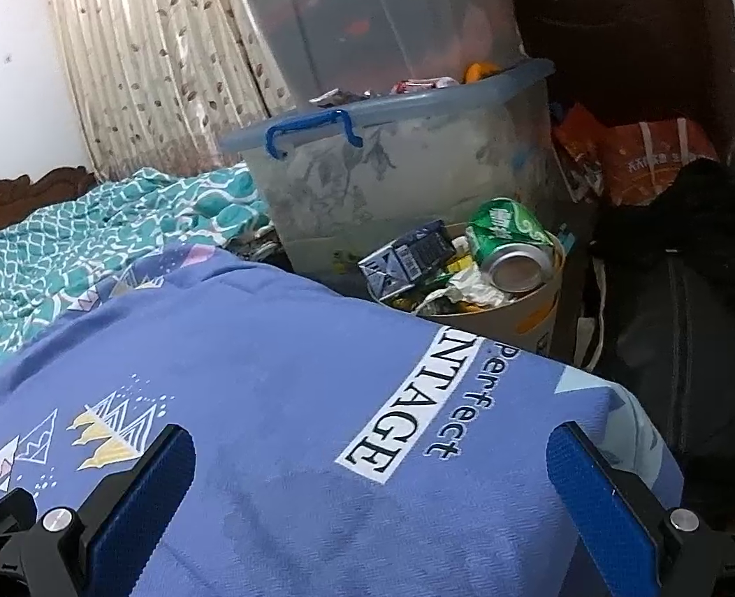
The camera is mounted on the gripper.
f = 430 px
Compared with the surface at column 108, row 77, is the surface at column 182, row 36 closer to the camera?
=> yes
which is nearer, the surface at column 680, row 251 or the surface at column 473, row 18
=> the surface at column 473, row 18
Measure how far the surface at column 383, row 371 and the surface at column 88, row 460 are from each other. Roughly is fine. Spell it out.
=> two hundred sixty-four millimetres
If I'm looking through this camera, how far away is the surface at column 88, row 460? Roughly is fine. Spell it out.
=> two hundred ninety-three millimetres
